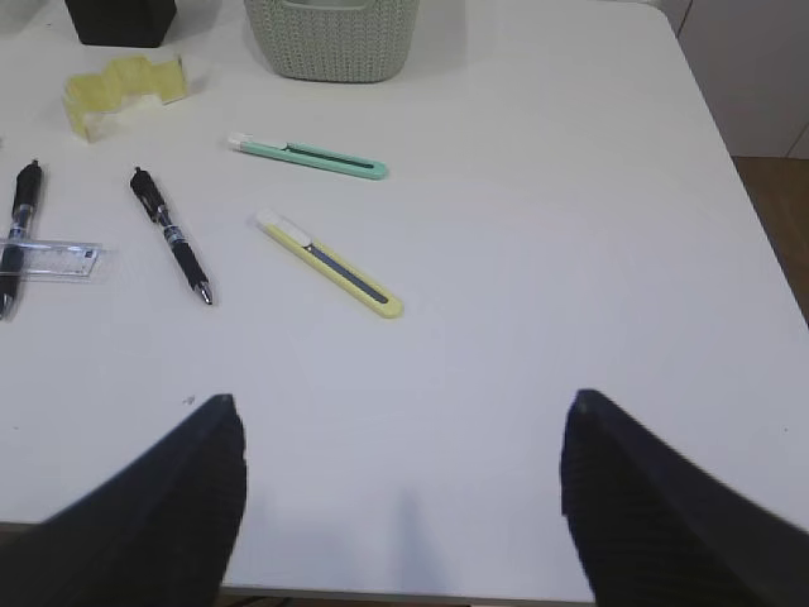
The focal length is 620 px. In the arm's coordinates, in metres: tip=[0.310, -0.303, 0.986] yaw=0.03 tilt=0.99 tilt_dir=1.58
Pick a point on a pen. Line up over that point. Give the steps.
Pen: pixel (144, 189)
Where the gripper would land: (376, 571)
Offset right in the image ≈ -0.170 m
Offset up in the image ≈ 0.258 m
Image right, in the arm's axes = (cos(yaw), sin(yaw)) = (cos(0.03), sin(0.03)) = (1.000, 0.030)
Image up, in the arm's axes = (-sin(yaw), cos(yaw)) = (-0.030, 1.000)
Move = offset right × image right + offset up × image up = -0.170 × (1.000, 0.030) + 0.258 × (-0.030, 1.000) = (-0.178, 0.253) m
Goal = tip + move = (0.310, -0.303) + (-0.178, 0.253) = (0.132, -0.050) m
Length of the move = √((-0.178)² + 0.253²) = 0.309 m
Lined up before moving (within 0.02 m)? 0.309 ≥ 0.02, so no
